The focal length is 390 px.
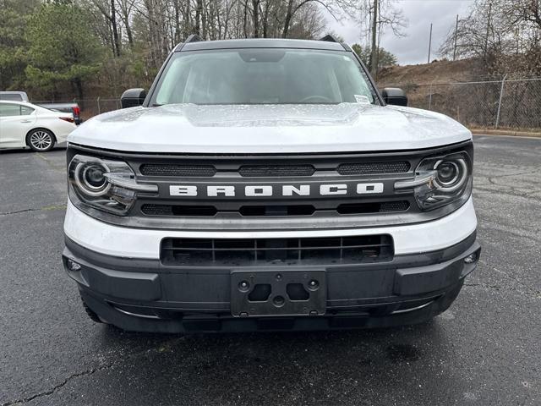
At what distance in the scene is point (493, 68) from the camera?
52.7ft

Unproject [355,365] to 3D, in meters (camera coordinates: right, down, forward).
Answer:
(0.45, 0.87, 2.06)

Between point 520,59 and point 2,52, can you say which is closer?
point 520,59

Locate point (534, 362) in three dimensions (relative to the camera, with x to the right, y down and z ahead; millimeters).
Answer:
(1407, 849, 2061)

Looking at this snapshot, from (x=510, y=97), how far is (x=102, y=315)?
54.3 ft

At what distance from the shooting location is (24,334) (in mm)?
2365

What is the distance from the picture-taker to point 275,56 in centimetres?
320

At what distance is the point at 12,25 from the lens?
108 feet

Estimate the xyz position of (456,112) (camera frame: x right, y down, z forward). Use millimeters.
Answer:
(8349, -4051, 17406)

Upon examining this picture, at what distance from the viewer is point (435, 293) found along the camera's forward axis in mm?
1695

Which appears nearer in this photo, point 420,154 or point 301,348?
point 420,154

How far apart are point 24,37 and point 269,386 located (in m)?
35.5

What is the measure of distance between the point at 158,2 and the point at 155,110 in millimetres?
25332

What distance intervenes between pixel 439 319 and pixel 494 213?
284 centimetres

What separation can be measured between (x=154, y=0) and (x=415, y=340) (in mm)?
27079

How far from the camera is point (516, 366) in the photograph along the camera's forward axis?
2031 millimetres

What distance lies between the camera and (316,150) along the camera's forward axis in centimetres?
155

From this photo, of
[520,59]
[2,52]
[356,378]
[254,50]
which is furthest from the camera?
[2,52]

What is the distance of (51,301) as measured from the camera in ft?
9.07

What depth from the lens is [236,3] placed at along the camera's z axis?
28469 millimetres

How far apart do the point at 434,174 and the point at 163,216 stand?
3.89ft

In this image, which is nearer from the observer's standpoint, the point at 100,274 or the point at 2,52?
the point at 100,274

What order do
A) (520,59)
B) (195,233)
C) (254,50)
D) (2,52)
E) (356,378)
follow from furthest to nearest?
(2,52) → (520,59) → (254,50) → (356,378) → (195,233)
